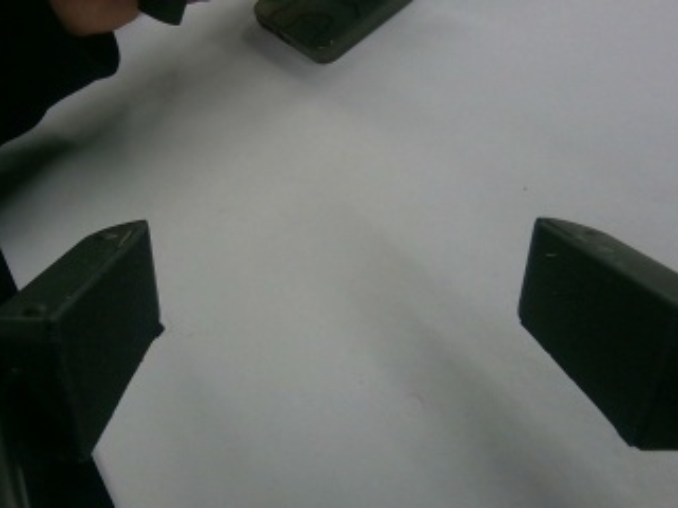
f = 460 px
> From where the camera sits, does the surface at (18, 185) lie nearer than the surface at (649, 269)? Reply YES or NO.
NO.
> How much distance separates the camera from the surface at (659, 418)? Answer in mm. A rough figure will do.
75mm.
> How far is the surface at (659, 418) located from the surface at (297, 170)? Answer in mm. A rough figure will do.
167mm.
> From where this photo was taken, how far away is the surface at (83, 113)? Answer in mm. A rough figure will do.
300mm.
> Say the depth of the surface at (505, 70). Answer in mm. A rough figure will do.
205mm.
> At what distance from the camera does the surface at (556, 164) appear? Answer in mm. A rough figure will do.
175mm.
